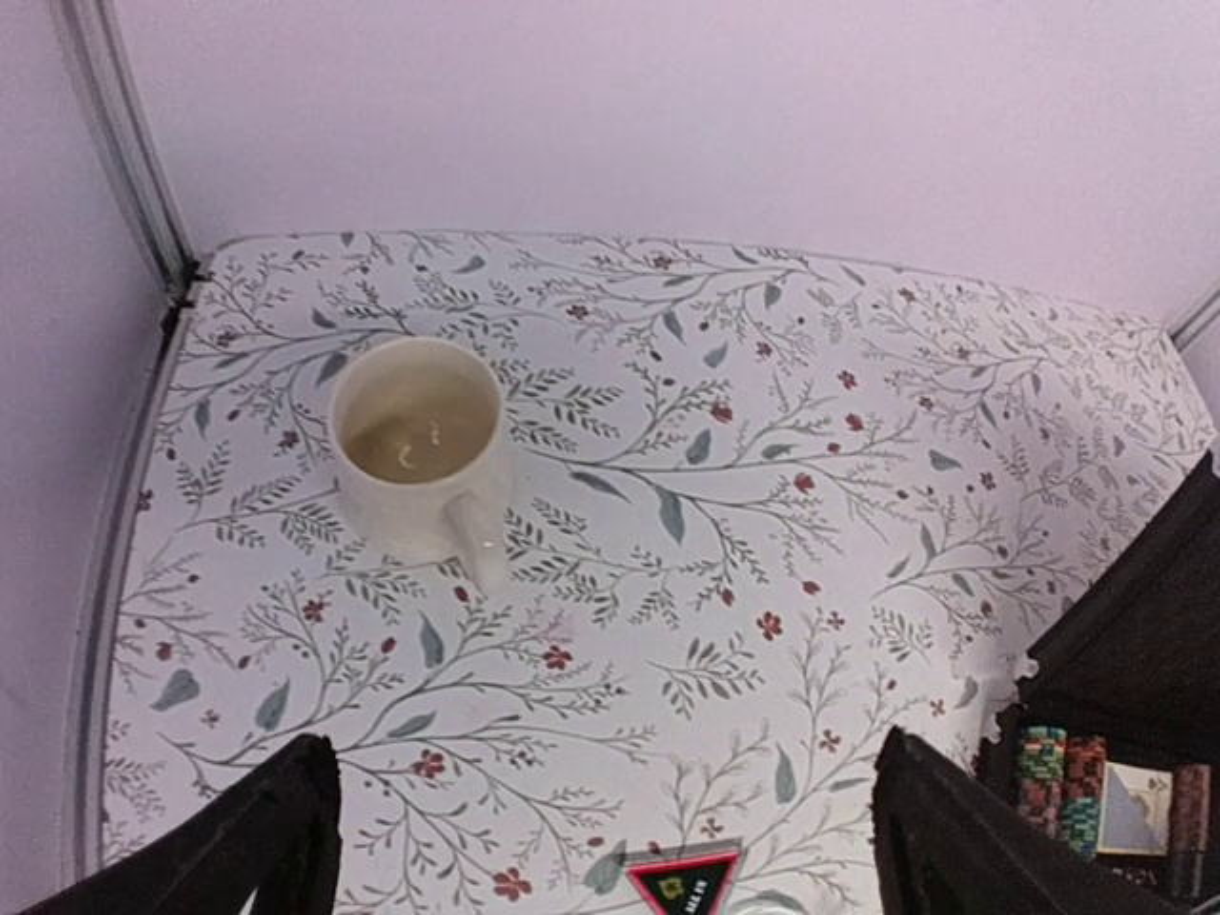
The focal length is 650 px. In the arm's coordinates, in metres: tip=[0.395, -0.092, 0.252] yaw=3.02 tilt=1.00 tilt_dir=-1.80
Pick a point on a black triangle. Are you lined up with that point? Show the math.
Black triangle: pixel (679, 887)
Where the gripper would land if lowered vertically: (525, 796)
Offset right in the picture ≈ 0.080 m
Offset up in the picture ≈ -0.050 m
Picture right, in the arm's axes = (cos(yaw), sin(yaw)) = (cos(3.02), sin(3.02)) = (-0.993, 0.121)
Picture up, in the arm's axes = (-sin(yaw), cos(yaw)) = (-0.121, -0.993)
Move = offset right · picture right + offset up · picture up = 0.080 · (-0.993, 0.121) + (-0.050) · (-0.121, -0.993) = (-0.073, 0.059) m
New position = tip + move = (0.395, -0.092) + (-0.073, 0.059) = (0.322, -0.033) m
Length of the move = √((-0.073)² + 0.059²) = 0.094 m
Lined up (within 0.02 m)? 0.094 ≥ 0.02, so no
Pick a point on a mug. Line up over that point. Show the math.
Mug: pixel (416, 433)
Where the gripper would land if lowered vertically: (525, 796)
Offset right in the picture ≈ -0.076 m
Offset up in the picture ≈ 0.198 m
Picture right, in the arm's axes = (cos(yaw), sin(yaw)) = (cos(3.02), sin(3.02)) = (-0.993, 0.121)
Picture up, in the arm's axes = (-sin(yaw), cos(yaw)) = (-0.121, -0.993)
Move = offset right · picture right + offset up · picture up = -0.076 · (-0.993, 0.121) + 0.198 · (-0.121, -0.993) = (0.052, -0.206) m
New position = tip + move = (0.395, -0.092) + (0.052, -0.206) = (0.447, -0.298) m
Length of the move = √(0.052² + (-0.206)²) = 0.212 m
Lined up already (within 0.02 m)? 0.212 ≥ 0.02, so no
